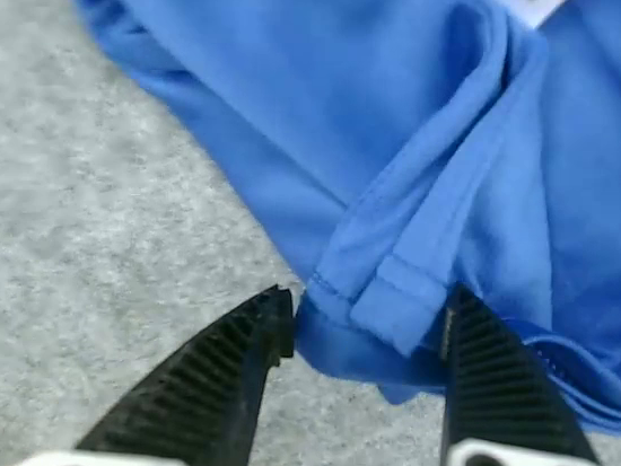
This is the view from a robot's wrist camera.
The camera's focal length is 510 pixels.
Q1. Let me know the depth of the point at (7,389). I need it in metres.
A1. Along the camera's viewing axis, the point at (7,389) is 0.187 m out.

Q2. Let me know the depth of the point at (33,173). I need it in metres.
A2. Along the camera's viewing axis, the point at (33,173) is 0.150 m out.

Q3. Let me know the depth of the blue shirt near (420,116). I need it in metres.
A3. Along the camera's viewing axis, the blue shirt near (420,116) is 0.131 m out.

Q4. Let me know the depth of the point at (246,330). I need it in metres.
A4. Along the camera's viewing axis, the point at (246,330) is 0.117 m out.

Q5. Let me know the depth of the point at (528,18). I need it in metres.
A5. Along the camera's viewing axis, the point at (528,18) is 0.121 m out.

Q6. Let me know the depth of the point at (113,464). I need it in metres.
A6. Along the camera's viewing axis, the point at (113,464) is 0.076 m out.

